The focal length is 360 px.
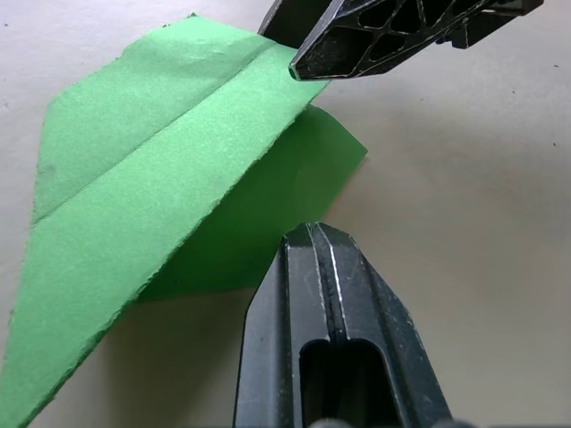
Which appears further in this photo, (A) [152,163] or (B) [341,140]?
(B) [341,140]

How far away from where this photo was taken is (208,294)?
9.4 cm

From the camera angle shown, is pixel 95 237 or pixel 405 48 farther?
pixel 405 48

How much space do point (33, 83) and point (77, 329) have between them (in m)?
0.124

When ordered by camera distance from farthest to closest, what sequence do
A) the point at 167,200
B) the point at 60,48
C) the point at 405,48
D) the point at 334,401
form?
the point at 60,48 > the point at 405,48 > the point at 167,200 > the point at 334,401

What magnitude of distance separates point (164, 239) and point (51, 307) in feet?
0.079

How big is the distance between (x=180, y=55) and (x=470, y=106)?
147 millimetres

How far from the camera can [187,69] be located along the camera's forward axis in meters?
0.133

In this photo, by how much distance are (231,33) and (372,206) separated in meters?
0.094

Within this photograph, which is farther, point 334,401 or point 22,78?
point 22,78

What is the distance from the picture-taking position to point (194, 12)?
0.631 feet

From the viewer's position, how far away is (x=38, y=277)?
0.236 ft

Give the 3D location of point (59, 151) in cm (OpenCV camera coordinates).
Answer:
(-6.8, -1.9, 10.7)

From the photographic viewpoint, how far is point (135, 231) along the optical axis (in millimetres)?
80

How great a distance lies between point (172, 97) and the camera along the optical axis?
0.120 m

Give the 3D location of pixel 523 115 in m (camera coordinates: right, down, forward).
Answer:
(0.129, -0.053, 0.193)

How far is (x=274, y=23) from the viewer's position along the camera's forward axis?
14.0cm

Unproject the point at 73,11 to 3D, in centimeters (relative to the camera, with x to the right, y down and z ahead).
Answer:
(-10.4, -10.0, 17.4)

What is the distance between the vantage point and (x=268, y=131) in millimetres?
108

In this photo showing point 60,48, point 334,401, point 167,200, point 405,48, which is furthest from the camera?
point 60,48

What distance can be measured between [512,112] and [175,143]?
0.598ft

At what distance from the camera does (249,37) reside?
14.8 cm

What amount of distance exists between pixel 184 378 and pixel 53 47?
15.4cm
